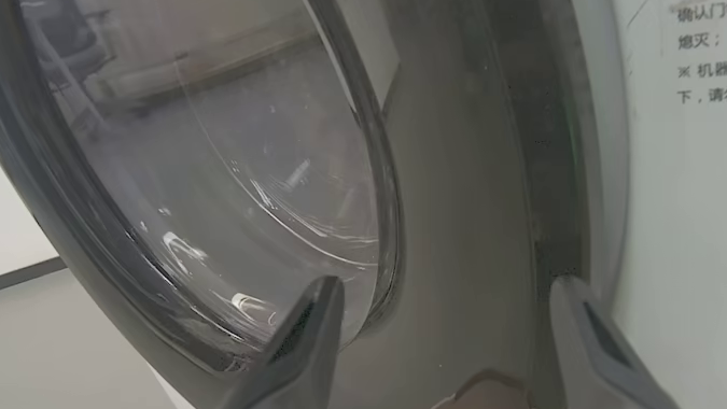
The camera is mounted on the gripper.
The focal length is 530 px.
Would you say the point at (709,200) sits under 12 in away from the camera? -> Yes
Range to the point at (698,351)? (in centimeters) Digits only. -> 16.9
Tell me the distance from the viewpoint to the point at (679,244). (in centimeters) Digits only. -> 16.0
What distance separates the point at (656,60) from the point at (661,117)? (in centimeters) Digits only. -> 1.7
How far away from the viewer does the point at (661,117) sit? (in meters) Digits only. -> 0.151
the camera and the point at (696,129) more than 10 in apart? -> No
